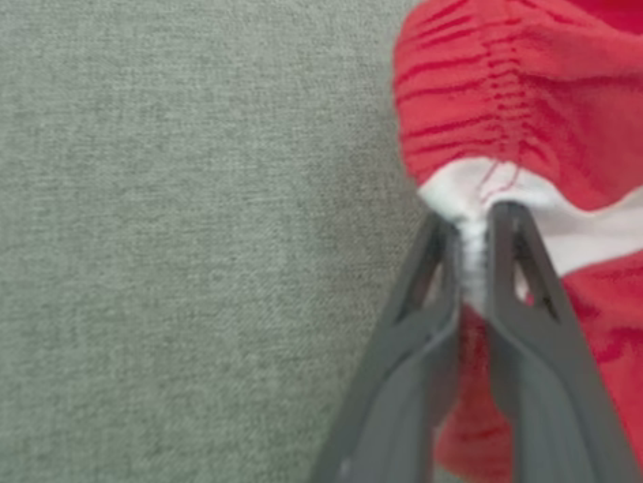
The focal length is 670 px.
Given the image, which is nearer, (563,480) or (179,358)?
(563,480)

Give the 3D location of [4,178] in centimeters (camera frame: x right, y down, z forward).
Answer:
(-6.2, -1.3, 14.6)

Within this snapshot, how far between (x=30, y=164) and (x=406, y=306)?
9.8 cm

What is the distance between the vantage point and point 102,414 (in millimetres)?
125

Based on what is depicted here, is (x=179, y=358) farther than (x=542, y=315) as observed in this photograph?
Yes

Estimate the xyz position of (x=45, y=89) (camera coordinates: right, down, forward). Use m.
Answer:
(-0.061, -0.034, 0.159)

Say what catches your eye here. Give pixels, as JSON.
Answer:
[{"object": "gathered waistband", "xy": [467, 78]}]

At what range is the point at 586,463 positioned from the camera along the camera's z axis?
2.43 inches

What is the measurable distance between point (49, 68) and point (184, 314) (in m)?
0.070

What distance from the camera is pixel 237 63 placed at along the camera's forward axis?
0.551 feet

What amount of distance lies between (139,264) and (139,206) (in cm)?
1.3

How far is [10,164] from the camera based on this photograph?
5.83 inches

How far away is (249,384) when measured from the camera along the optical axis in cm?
12.8

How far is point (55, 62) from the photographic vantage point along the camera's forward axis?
0.537ft

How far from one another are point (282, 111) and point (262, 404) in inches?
2.70

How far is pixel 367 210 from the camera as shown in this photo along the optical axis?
0.148 m

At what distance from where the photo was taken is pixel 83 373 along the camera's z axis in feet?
0.419
